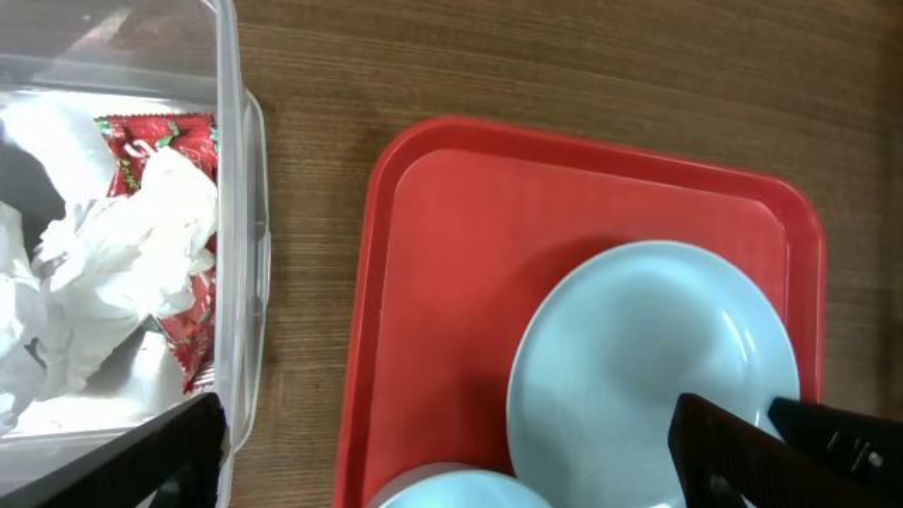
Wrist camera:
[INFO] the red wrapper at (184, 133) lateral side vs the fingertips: left
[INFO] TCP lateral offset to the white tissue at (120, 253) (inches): 5.5 to the left
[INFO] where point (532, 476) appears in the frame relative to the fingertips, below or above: below
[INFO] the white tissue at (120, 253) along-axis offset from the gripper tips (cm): 10.1
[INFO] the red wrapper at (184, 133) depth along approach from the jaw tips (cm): 13.8
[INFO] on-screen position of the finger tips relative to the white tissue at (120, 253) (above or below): below
